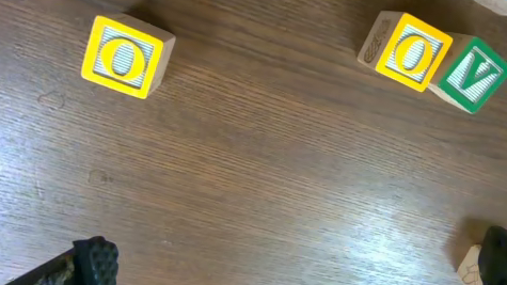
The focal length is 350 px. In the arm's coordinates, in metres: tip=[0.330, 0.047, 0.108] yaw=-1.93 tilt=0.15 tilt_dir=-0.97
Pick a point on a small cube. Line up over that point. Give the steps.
Small cube: at (469, 270)
Where the gripper would land: (268, 124)
Gap right in the picture: about 0.146 m
Gap up in the picture: about -0.115 m
Picture right, in the arm's axes = (cos(yaw), sin(yaw)) = (cos(-1.93), sin(-1.93)) = (-0.352, -0.936)
Picture up, in the arm's axes = (-sin(yaw), cos(yaw)) = (0.936, -0.352)
Move = gap right * picture right + gap up * picture up = 0.146 * (-0.352, -0.936) + (-0.115) * (0.936, -0.352) = (-0.159, -0.096) m
New position = tip + move = (0.330, 0.047) + (-0.159, -0.096) = (0.171, -0.049) m
Length of the move = sqrt((-0.159)^2 + (-0.096)^2) = 0.186 m
Lined up to begin with (within 0.02 m)? 0.186 >= 0.02, so no
